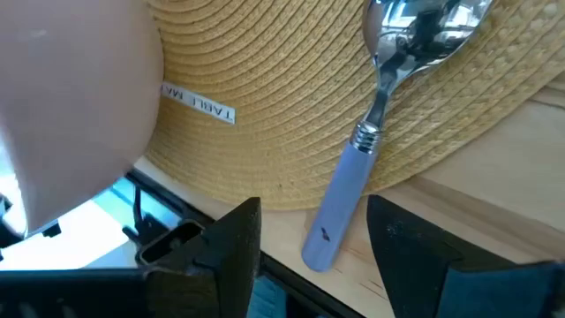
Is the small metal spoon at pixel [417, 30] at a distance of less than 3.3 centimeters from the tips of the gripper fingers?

No.

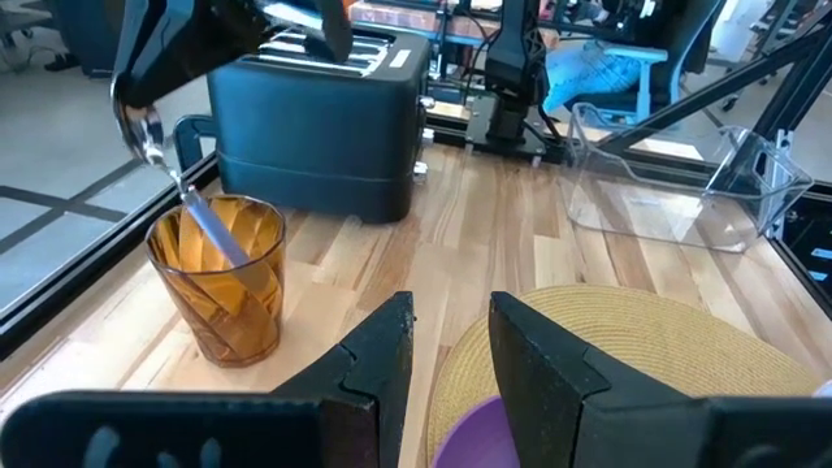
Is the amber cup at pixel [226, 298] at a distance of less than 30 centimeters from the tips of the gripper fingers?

Yes.

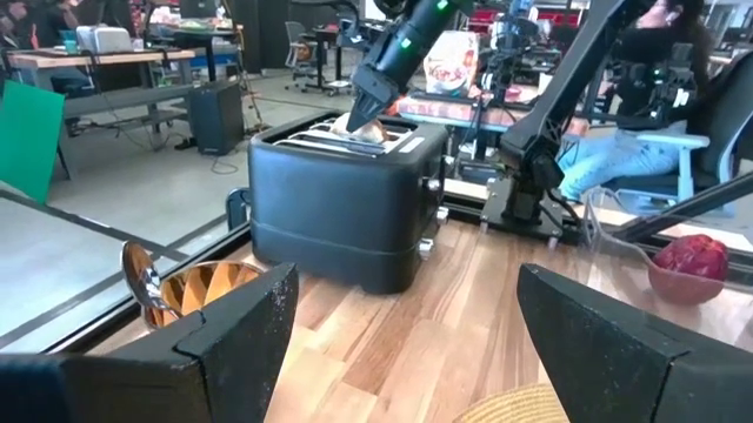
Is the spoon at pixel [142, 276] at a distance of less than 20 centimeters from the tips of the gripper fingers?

No.

